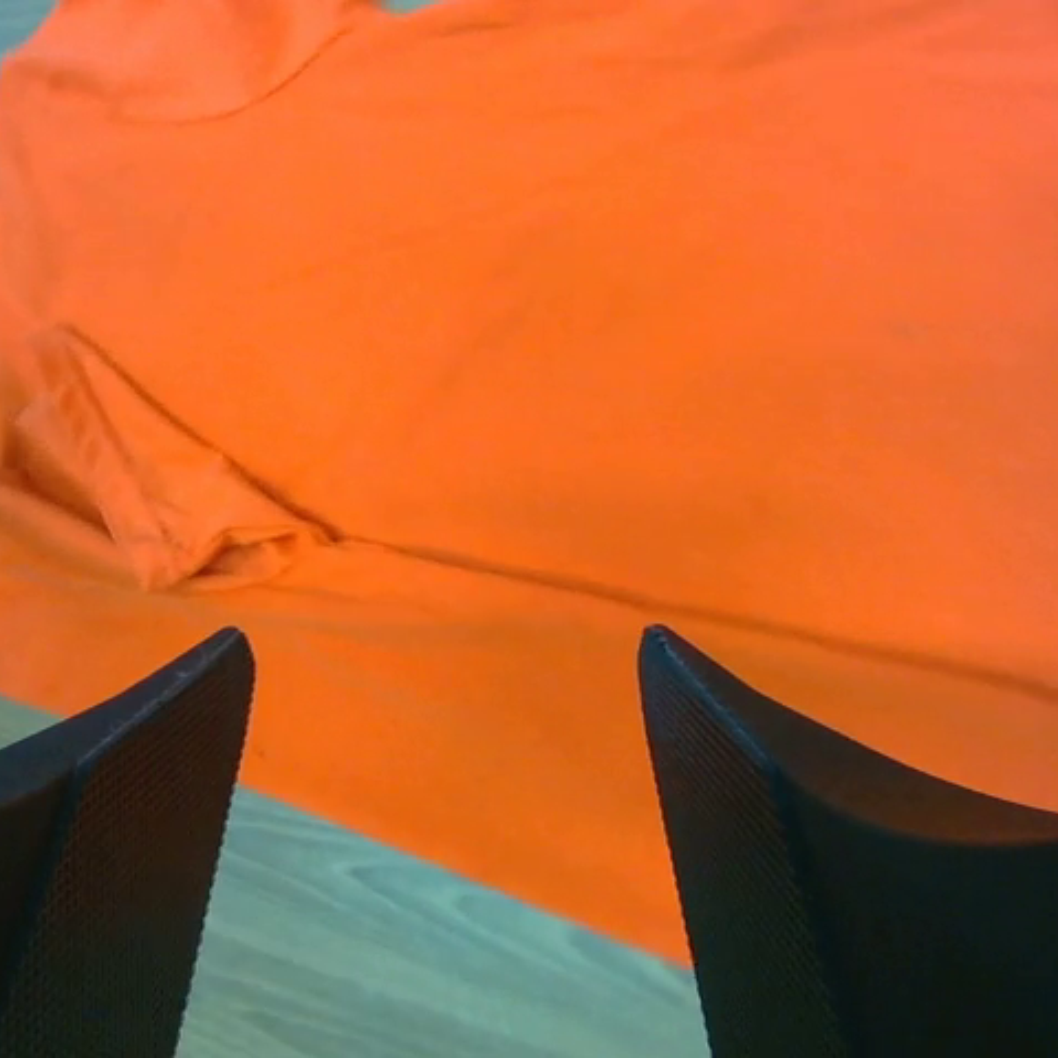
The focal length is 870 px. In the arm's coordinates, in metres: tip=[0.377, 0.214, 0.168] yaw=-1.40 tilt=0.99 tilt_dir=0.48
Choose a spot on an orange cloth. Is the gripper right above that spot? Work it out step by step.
Orange cloth: pixel (441, 347)
Spot straight below the gripper: (650, 613)
Offset right in the image ≈ -0.073 m
Offset up in the image ≈ 0.097 m
Image right, in the arm's axes = (cos(yaw), sin(yaw)) = (cos(-1.40), sin(-1.40)) = (0.170, -0.985)
Image up, in the arm's axes = (-sin(yaw), cos(yaw)) = (0.985, 0.170)
Move = offset right × image right + offset up × image up = -0.073 × (0.170, -0.985) + 0.097 × (0.985, 0.170) = (0.083, 0.088) m
Goal = tip + move = (0.377, 0.214) + (0.083, 0.088) = (0.460, 0.302) m
Length of the move = √(0.083² + 0.088²) = 0.121 m
Lined up (within 0.02 m)? 0.121 ≥ 0.02, so no
